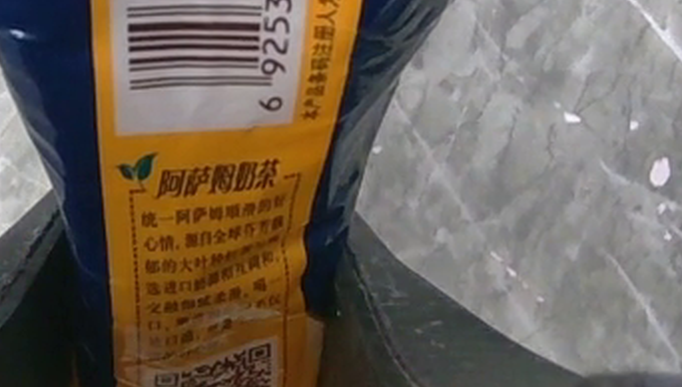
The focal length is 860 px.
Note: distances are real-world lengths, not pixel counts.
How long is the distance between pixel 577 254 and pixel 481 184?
33 millimetres

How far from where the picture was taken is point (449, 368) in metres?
0.079

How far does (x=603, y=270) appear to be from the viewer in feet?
0.856

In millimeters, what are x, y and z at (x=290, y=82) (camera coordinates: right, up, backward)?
(-5, 10, -78)

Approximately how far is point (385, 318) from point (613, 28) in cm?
20.1

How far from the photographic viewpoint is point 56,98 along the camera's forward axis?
7.3cm

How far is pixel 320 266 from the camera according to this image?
0.339 feet

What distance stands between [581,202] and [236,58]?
20.6 cm

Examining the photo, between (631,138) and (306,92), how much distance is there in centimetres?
20.5

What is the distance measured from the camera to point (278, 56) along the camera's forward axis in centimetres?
7.5

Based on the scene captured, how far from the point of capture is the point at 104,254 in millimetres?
89

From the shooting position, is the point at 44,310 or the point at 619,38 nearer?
the point at 44,310

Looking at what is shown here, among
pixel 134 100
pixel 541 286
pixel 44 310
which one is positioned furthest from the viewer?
pixel 541 286

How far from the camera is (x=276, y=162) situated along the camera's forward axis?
8.5 centimetres

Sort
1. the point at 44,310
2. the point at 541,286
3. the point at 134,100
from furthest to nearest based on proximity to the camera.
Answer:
the point at 541,286, the point at 44,310, the point at 134,100

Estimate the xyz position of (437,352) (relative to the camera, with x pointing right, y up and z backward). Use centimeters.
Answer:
(0.9, -1.5, -8.5)

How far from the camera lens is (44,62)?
70mm

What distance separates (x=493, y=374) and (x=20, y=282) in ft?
0.176

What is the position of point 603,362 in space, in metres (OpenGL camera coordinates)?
(0.073, -0.047, -0.258)

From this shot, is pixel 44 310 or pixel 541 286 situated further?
pixel 541 286

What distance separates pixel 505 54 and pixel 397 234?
6.5cm

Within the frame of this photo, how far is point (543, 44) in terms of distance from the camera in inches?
10.61
